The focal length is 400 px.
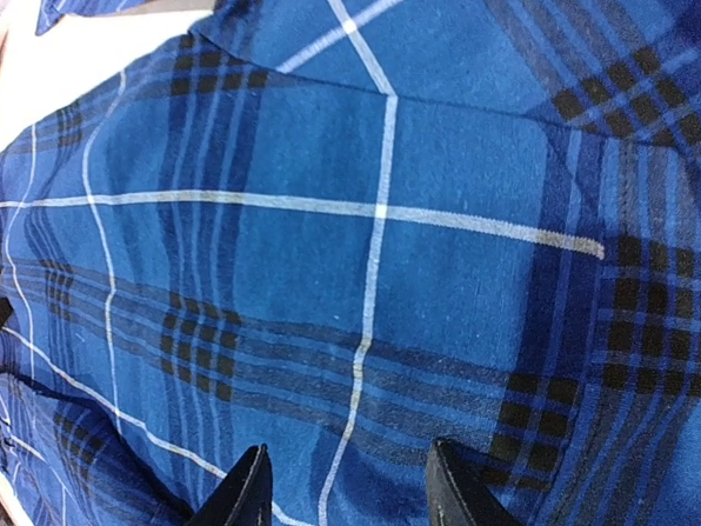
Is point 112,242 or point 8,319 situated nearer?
point 112,242

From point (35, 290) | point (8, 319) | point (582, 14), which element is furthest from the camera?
point (8, 319)

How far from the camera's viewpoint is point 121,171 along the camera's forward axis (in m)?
0.14

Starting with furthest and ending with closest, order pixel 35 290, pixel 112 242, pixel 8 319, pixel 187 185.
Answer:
pixel 8 319 → pixel 35 290 → pixel 112 242 → pixel 187 185

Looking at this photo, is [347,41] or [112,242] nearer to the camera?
[347,41]

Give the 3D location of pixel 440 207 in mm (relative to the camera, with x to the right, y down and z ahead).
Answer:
(23, -14, 99)

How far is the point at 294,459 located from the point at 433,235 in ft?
0.27

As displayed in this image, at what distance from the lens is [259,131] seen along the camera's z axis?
12.1cm

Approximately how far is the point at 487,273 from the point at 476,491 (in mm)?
50

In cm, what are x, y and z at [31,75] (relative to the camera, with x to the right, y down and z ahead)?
(-28.7, -16.8, 25.3)

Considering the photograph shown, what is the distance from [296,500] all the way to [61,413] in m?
0.14

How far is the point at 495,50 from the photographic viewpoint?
8.9 centimetres

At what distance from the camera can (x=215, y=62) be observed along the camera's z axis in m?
0.13

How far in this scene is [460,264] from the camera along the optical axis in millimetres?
97

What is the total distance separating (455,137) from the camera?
97 millimetres

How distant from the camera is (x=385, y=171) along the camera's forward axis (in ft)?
0.35

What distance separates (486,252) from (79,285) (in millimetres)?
192

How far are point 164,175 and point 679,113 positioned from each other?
160mm

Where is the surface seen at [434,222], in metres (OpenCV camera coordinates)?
(0.021, -0.010, 0.100)

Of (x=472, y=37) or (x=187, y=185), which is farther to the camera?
(x=187, y=185)

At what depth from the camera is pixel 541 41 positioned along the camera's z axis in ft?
0.28

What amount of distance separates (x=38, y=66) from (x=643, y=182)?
41.3cm

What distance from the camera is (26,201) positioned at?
196mm
